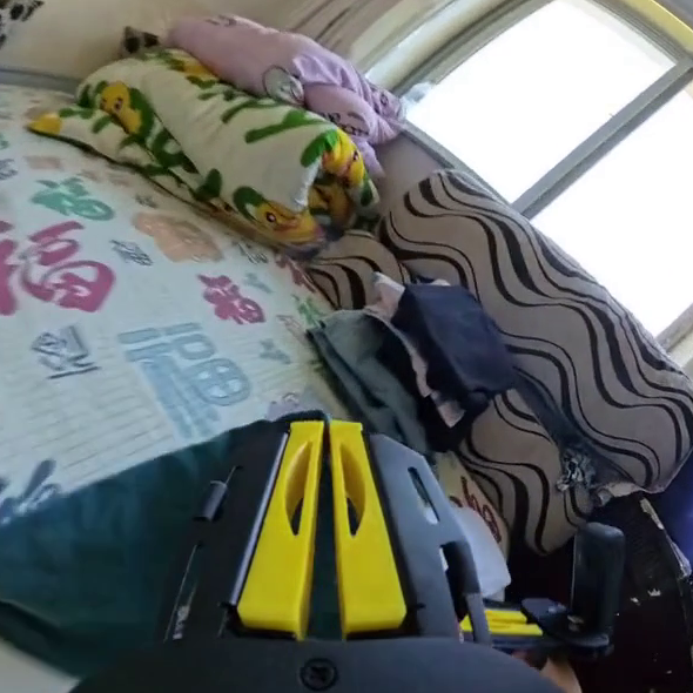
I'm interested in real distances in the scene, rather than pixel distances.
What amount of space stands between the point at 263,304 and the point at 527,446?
73.5cm

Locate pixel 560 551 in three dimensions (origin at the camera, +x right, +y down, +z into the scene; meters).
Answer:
(0.624, 0.539, 0.695)

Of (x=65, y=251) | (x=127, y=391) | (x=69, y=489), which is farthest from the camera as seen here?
(x=65, y=251)

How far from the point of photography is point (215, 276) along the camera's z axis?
0.607 m

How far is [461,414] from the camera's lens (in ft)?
1.992

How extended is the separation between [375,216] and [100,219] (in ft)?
2.741

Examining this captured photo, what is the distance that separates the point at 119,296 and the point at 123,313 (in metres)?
0.035

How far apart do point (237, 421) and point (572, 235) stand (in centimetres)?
144.2

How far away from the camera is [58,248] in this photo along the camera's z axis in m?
0.361

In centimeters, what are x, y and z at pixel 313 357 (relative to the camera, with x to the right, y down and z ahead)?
(-6.5, 2.1, 64.4)

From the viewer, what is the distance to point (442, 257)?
34.92 inches

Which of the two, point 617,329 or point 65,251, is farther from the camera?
point 617,329

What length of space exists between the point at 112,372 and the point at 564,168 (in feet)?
5.308

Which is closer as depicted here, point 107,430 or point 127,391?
point 107,430

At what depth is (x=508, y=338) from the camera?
0.810 metres

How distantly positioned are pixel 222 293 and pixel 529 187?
51.64 inches

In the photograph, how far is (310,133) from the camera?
2.264ft

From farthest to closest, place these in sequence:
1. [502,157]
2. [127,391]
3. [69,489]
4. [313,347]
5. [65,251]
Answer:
[502,157], [313,347], [65,251], [127,391], [69,489]

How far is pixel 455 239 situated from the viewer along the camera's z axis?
0.881m

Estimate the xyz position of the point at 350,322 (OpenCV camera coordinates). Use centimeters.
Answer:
(0.8, -4.8, 66.0)

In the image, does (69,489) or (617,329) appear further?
(617,329)

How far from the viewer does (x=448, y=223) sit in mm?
895

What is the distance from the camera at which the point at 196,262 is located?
0.597m
